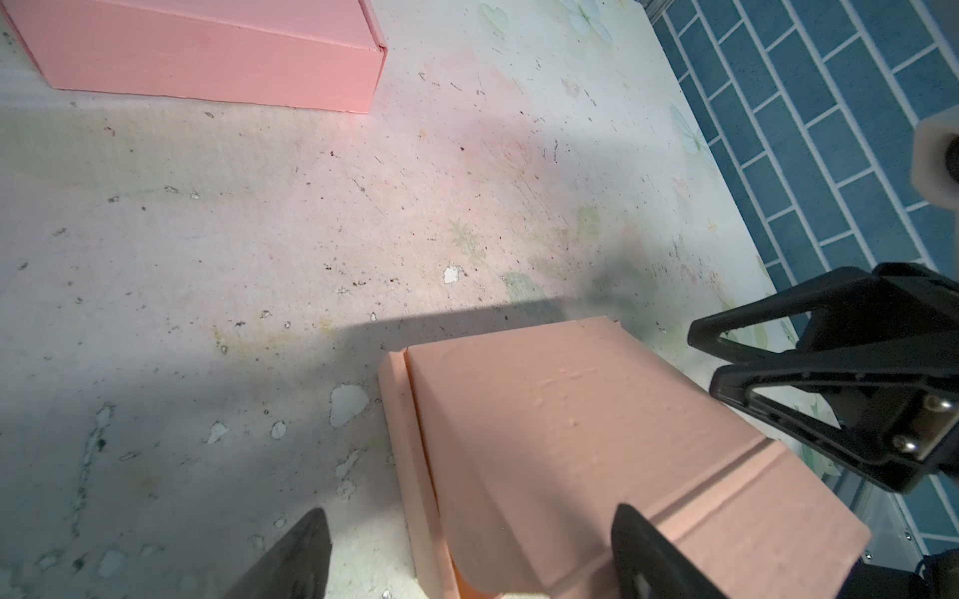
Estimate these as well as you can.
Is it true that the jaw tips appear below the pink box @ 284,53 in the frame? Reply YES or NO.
YES.

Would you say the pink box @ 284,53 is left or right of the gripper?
Left.

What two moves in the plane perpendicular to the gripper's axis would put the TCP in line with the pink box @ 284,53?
Left by 92 millimetres; up by 129 millimetres.

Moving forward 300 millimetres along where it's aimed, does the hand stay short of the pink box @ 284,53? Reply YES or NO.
NO.

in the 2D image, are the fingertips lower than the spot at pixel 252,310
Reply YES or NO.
YES.

